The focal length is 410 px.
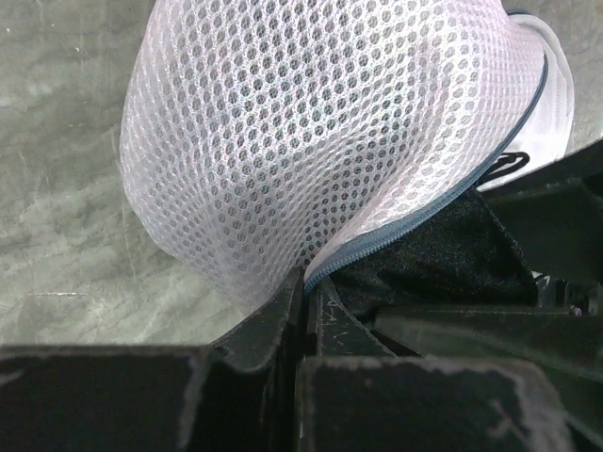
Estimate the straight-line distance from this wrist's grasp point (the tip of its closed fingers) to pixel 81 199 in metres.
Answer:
0.099

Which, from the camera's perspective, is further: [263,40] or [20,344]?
[20,344]

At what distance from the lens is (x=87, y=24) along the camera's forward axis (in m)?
0.158

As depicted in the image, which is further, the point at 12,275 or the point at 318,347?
the point at 12,275

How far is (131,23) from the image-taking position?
16.5 cm

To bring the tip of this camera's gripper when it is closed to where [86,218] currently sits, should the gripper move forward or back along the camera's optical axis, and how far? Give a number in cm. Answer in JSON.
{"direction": "forward", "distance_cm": 2.3}

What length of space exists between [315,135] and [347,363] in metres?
0.098

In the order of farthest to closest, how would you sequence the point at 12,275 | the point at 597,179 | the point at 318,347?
the point at 12,275
the point at 597,179
the point at 318,347

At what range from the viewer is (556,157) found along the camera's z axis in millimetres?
309

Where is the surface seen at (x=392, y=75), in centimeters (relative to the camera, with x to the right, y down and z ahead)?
(2.6, -4.3, 11.4)

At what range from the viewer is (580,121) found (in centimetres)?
33.9

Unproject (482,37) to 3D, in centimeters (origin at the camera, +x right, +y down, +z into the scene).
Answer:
(5.2, -5.4, 11.2)

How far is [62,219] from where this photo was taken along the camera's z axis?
168 mm

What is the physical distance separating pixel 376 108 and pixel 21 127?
0.428 feet

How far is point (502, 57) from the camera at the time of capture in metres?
0.118

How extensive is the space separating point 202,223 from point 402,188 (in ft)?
0.224

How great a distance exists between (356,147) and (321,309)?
5.1 centimetres

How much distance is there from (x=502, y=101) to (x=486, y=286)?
0.061 meters

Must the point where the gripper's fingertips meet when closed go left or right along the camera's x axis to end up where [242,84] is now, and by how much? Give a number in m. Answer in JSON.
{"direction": "left", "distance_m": 0.021}

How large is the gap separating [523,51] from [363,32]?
0.059 meters

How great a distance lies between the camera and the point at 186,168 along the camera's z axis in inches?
5.36

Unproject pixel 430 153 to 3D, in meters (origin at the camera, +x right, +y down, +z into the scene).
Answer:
(0.037, -0.021, 0.113)

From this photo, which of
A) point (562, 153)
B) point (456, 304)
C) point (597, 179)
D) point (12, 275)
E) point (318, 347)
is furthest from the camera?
point (562, 153)

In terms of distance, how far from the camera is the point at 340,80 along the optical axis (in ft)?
0.385

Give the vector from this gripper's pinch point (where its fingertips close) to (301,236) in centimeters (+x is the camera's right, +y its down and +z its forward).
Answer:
(-0.4, -1.5, -1.5)

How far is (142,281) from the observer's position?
0.189 m
